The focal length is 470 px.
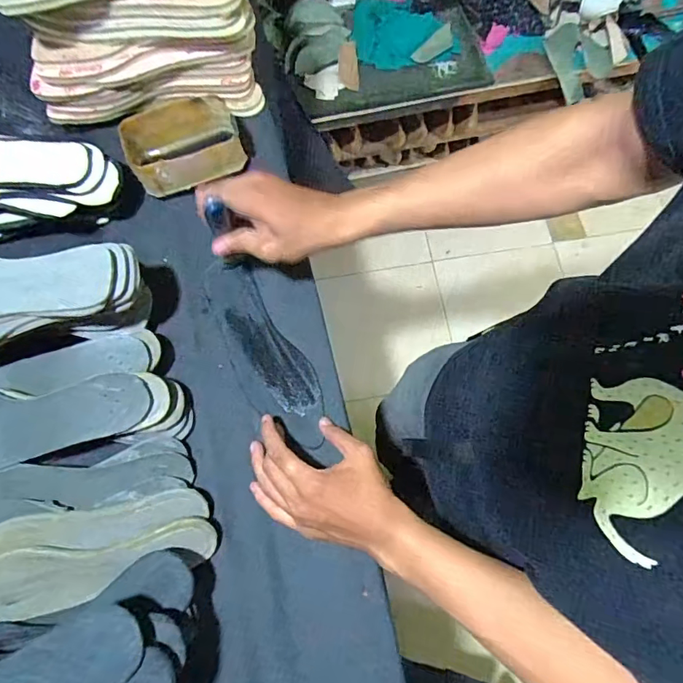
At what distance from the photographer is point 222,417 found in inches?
20.24

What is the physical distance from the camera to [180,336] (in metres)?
0.528

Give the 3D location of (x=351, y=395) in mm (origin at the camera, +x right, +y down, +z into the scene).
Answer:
(29, 166, 1436)

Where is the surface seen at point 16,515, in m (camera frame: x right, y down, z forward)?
(-0.299, 0.160, 0.431)

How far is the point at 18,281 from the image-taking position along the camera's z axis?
42.2cm

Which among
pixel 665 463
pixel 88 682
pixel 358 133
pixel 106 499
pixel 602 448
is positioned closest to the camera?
pixel 665 463

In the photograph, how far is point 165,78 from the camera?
55.0cm

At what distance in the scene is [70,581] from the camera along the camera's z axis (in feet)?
1.458

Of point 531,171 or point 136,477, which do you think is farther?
point 136,477

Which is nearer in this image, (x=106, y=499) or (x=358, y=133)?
(x=106, y=499)

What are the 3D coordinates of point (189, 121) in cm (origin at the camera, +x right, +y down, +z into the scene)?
(-18.0, -26.0, 55.6)

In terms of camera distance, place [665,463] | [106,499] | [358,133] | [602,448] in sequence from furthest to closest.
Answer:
[358,133], [106,499], [602,448], [665,463]

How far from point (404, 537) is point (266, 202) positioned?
1.046 feet

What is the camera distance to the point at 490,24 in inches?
39.11

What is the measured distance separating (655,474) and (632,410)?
3.5cm

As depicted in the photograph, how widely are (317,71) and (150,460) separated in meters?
0.830

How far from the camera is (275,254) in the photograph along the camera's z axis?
44.8cm

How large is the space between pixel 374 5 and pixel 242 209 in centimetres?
82.6

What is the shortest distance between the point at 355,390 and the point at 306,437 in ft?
3.121

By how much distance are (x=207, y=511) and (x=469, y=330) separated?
42.47 inches

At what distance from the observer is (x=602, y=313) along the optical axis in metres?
0.325

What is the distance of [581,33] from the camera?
0.980 meters

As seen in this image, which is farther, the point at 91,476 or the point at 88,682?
the point at 91,476
